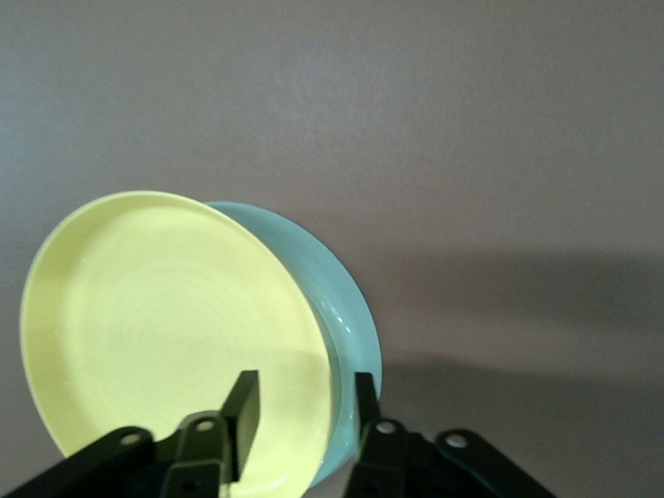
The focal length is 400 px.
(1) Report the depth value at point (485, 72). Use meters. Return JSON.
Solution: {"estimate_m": 0.182}
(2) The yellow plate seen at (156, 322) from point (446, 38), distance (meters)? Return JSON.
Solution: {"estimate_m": 0.191}
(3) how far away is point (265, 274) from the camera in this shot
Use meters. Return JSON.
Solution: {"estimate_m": 0.170}
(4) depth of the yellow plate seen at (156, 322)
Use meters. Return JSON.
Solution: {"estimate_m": 0.193}
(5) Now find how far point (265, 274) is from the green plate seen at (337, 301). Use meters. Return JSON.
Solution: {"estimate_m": 0.037}
